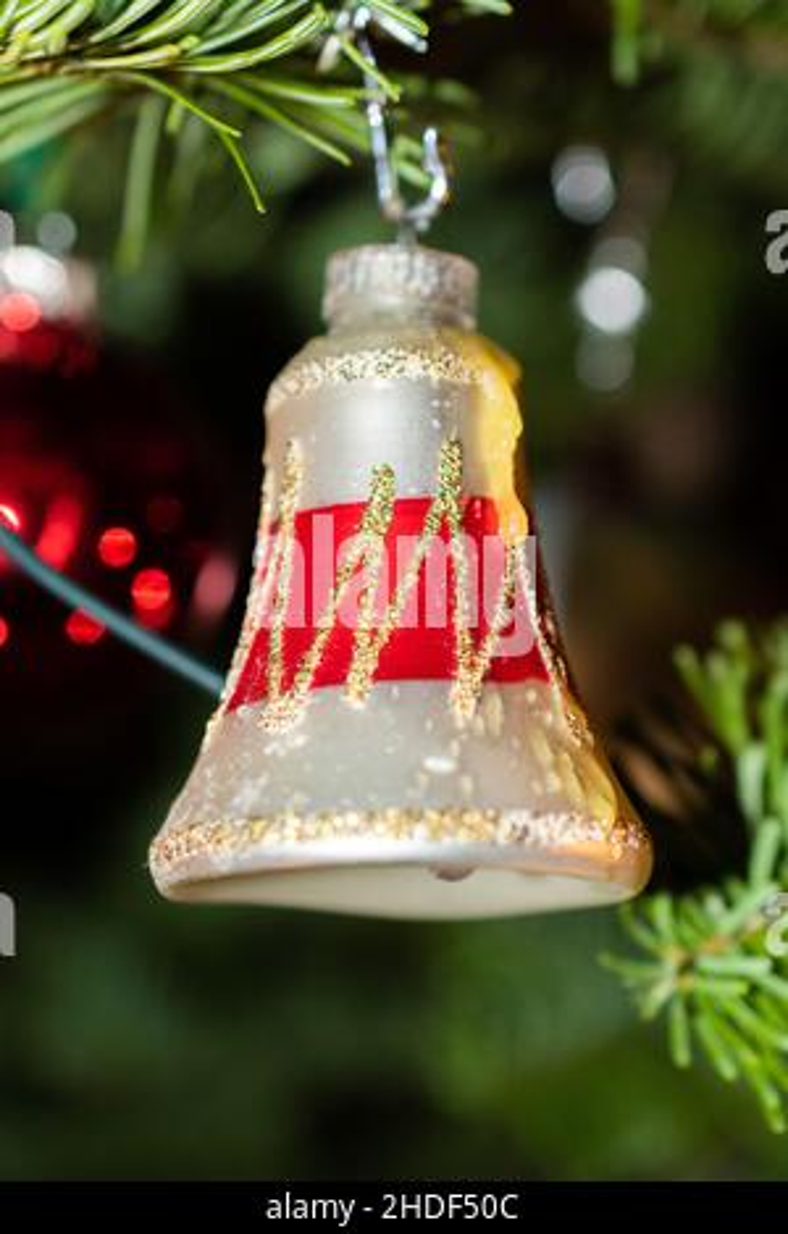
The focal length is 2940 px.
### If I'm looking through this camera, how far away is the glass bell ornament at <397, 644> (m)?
0.282 metres

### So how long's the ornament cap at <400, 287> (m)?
0.015 metres

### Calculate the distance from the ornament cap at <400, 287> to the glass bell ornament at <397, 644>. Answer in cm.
3.8 centimetres

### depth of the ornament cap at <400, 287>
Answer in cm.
29.5 centimetres

